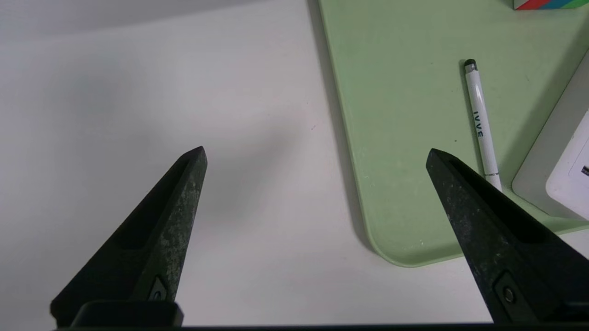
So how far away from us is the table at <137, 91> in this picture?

0.230m.

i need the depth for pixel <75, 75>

0.229m.

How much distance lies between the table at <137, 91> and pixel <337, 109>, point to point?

0.158m.

